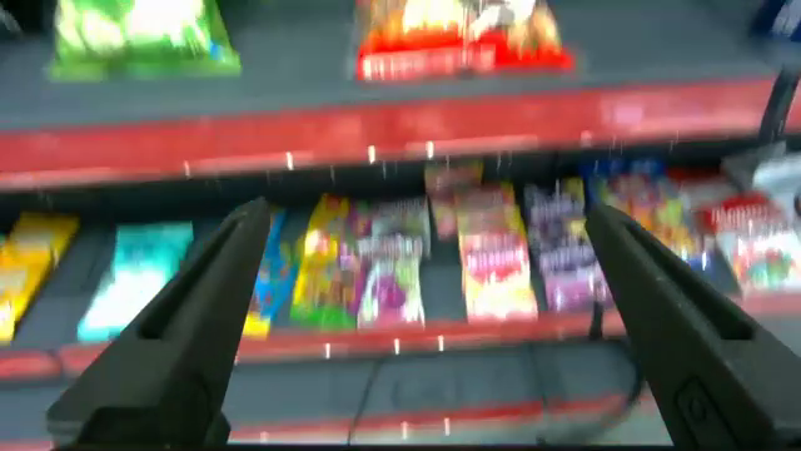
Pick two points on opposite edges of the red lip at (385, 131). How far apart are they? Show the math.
True size ~ 4.2 cm
Endpoints: (384, 105), (387, 159)
Apparent size = sqrt((387 - 384)**2 + (159 - 105)**2) = 54 px
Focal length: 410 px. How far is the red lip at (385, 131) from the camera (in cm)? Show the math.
Depth = focal length * true size / apparent size = 410 * 4.2 / 54 = 31.9 cm
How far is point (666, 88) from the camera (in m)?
0.323
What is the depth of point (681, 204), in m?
0.733
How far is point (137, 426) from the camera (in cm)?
6.5
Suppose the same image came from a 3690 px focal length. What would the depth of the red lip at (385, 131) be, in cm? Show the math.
Depth = focal length * true size / apparent size = 3690 * 4.2 / 54 = 287.0 cm
